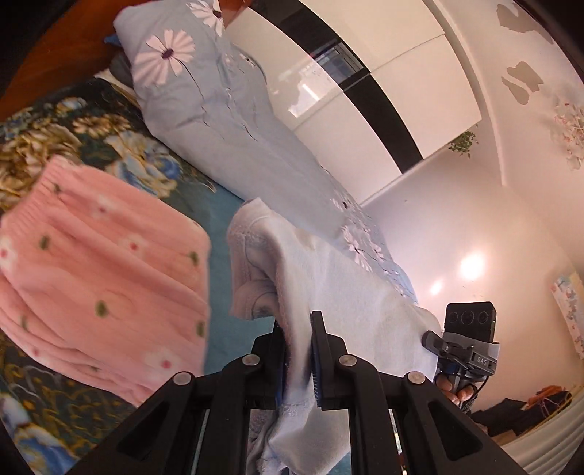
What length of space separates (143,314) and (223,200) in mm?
375

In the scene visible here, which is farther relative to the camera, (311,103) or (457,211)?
(457,211)

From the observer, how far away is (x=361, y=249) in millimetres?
979

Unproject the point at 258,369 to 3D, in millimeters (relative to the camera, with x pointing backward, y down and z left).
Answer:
(-74, 40, 13)

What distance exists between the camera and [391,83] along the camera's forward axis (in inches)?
49.82

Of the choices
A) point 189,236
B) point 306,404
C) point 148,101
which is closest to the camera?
point 306,404

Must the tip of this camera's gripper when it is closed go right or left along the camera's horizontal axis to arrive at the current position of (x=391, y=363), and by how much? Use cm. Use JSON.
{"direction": "right", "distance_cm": 8.5}

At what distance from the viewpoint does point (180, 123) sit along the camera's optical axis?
0.40m

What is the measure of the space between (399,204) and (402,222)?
1.205 ft

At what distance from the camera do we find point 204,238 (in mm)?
285

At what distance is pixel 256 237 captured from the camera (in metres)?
0.12

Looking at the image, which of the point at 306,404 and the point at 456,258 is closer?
the point at 306,404

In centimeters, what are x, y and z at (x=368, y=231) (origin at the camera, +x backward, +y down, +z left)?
(-145.1, -18.3, -49.5)

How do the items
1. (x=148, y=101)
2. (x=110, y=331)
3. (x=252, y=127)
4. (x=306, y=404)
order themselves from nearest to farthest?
(x=306, y=404)
(x=110, y=331)
(x=148, y=101)
(x=252, y=127)

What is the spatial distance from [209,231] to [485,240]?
282.2cm

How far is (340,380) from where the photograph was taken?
0.238 ft

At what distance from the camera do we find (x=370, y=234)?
1.44 metres

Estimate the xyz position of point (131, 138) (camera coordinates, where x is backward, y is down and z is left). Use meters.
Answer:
(-0.332, -0.255, 0.349)

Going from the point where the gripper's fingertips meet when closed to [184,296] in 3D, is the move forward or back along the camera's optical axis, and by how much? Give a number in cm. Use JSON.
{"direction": "forward", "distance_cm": 8.4}

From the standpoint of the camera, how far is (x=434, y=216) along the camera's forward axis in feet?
8.46

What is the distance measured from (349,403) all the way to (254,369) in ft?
0.12

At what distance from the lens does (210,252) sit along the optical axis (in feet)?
1.27

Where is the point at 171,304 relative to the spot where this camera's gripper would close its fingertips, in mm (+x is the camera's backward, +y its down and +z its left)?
(-69, 12, 125)

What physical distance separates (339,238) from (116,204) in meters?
0.70

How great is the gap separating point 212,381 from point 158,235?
0.669 ft

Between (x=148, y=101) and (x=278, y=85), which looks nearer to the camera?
(x=148, y=101)

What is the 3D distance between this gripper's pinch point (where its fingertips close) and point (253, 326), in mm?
263
